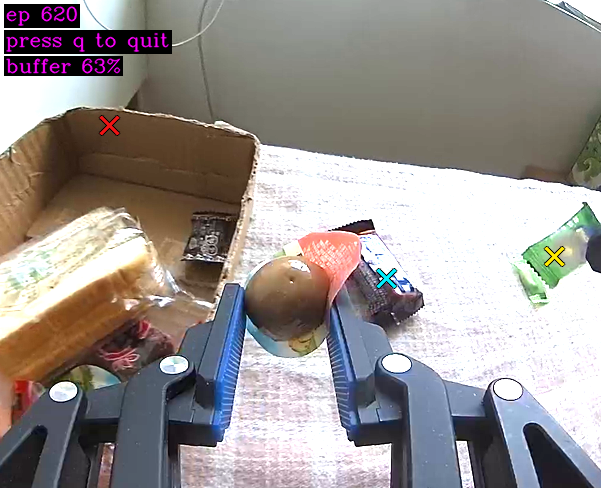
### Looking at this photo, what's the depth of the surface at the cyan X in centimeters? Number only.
22.7

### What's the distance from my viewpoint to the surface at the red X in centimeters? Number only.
23.6

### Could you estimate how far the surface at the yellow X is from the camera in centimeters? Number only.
13.6

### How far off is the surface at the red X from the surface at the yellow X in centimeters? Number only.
28.7

